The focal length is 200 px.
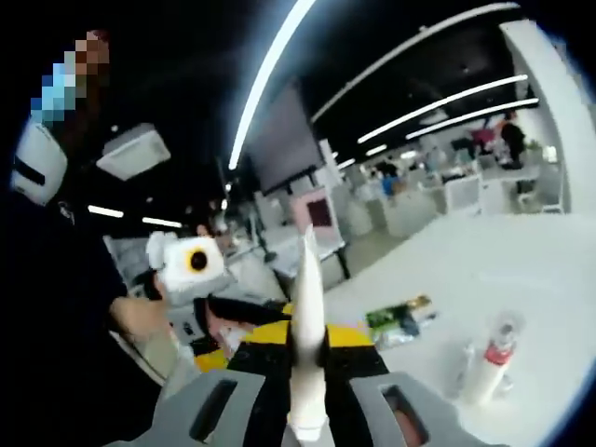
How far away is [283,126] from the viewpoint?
0.69 m

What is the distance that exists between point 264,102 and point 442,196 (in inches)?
117.05

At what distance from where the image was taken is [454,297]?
0.39 metres

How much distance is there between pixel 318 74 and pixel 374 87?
1.21 meters

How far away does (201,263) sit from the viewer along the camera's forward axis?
6.96 inches

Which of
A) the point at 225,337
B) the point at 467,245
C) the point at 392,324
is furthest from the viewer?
the point at 467,245

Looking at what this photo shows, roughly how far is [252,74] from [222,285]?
2562mm

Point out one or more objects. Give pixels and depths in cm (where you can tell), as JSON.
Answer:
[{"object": "tube", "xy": [306, 317], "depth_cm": 9.0}, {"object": "packet", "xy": [400, 319], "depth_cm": 41.2}, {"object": "small bottle", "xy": [489, 358]}]

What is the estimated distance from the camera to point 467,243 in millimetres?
599

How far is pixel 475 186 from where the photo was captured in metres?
1.30

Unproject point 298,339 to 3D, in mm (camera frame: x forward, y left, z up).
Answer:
(87, 5, -52)

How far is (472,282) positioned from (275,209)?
15.435ft

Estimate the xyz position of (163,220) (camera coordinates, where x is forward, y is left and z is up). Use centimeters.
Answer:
(362.7, 334.8, 29.8)

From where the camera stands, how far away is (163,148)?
1.92m

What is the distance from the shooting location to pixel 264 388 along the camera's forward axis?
0.164ft

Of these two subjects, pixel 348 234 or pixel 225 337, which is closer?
pixel 225 337

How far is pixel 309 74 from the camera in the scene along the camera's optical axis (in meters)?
2.21

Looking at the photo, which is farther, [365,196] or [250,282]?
[365,196]
